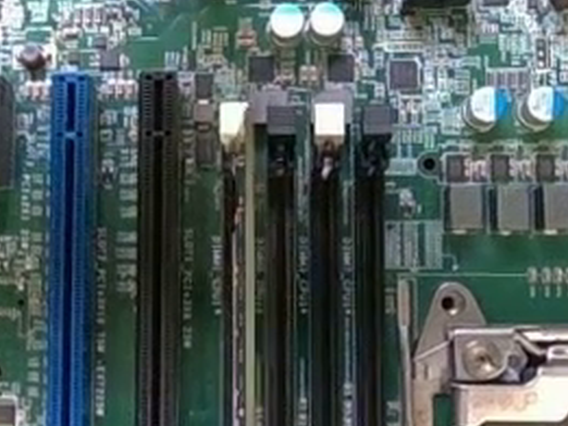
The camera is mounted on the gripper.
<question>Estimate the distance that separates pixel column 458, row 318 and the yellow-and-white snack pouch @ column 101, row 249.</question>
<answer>I don't see any yellow-and-white snack pouch in this image.</answer>
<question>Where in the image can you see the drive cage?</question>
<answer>I'd need a view that shows the drive cage, and this one doesn't.</answer>
